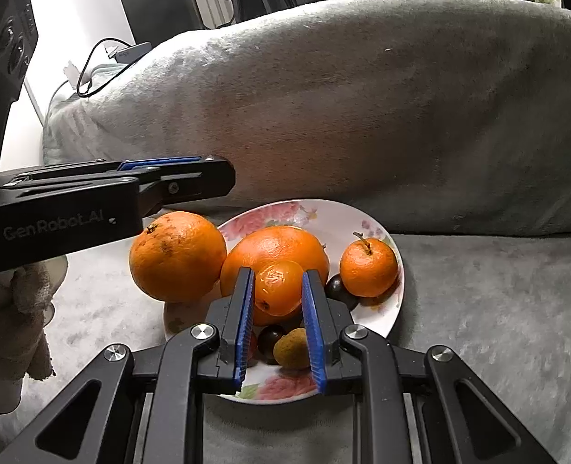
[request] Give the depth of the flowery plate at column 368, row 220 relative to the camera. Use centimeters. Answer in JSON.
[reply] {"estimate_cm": 22.0}
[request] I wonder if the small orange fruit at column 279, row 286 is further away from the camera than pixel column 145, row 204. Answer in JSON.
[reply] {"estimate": true}
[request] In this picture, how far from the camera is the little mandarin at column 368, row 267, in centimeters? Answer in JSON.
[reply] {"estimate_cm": 16.2}
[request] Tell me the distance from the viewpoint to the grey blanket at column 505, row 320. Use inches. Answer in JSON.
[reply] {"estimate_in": 5.9}
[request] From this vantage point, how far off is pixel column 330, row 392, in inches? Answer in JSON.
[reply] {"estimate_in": 2.8}
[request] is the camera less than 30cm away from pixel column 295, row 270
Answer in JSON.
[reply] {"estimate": true}
